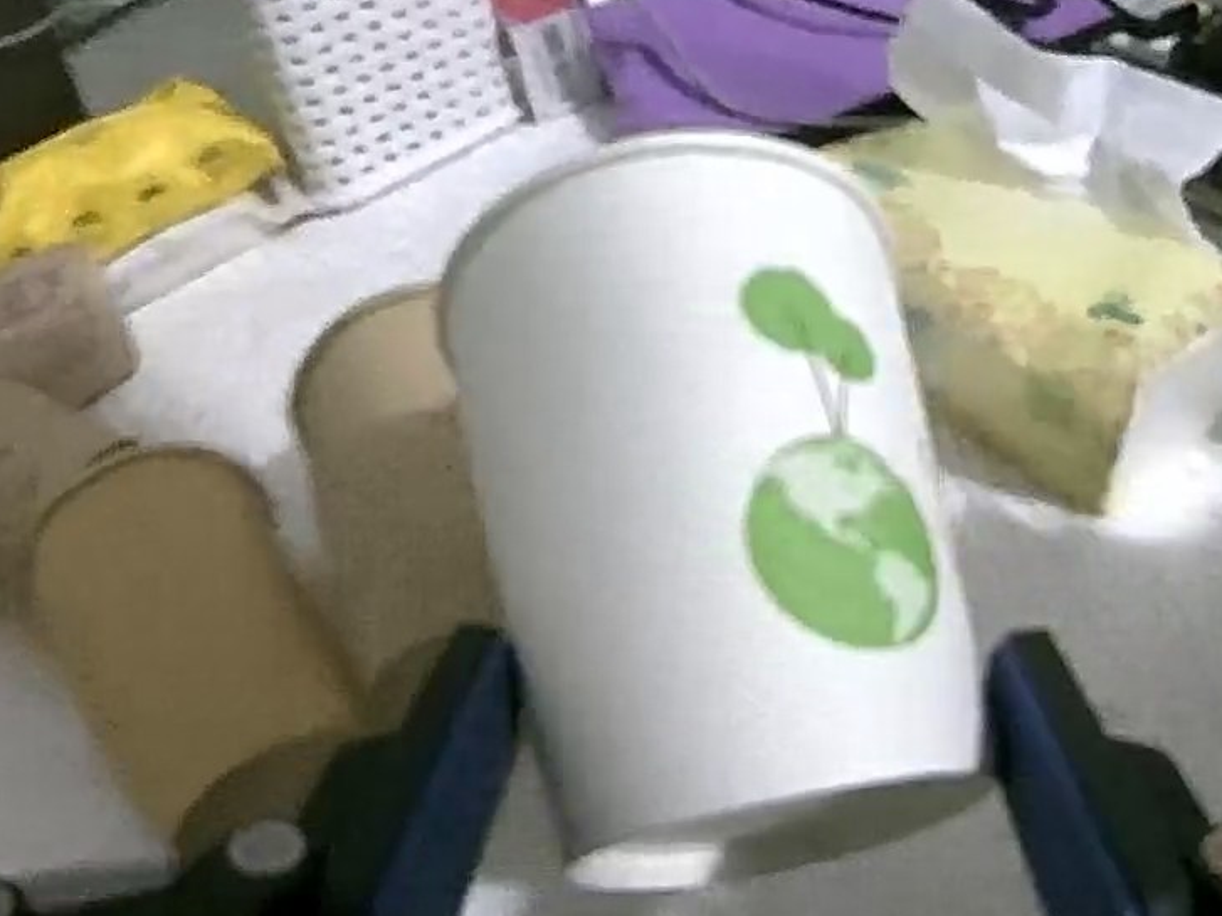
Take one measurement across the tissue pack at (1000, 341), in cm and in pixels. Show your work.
Actual size ≈ 6.7 cm
Edge pixels: (959, 430), (1067, 197)
Size in the image = √((1067 − 959)² + (430 − 197)²) = 257 px
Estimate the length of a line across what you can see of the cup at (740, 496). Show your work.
Actual size ≈ 5.4 cm
Edge pixels: (490, 551), (932, 455)
Size in the image = √((932 − 490)² + (551 − 455)²) = 452 px
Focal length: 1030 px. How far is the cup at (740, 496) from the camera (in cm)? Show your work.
Depth = focal length × actual size / size in the image = 1030 × 5.4 / 452 = 12.3 cm
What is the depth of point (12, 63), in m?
0.377
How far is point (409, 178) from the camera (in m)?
0.404
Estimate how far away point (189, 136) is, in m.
0.350
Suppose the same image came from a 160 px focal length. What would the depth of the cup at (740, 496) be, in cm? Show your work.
Depth = focal length × actual size / size in the image = 160 × 5.4 / 452 = 1.9 cm
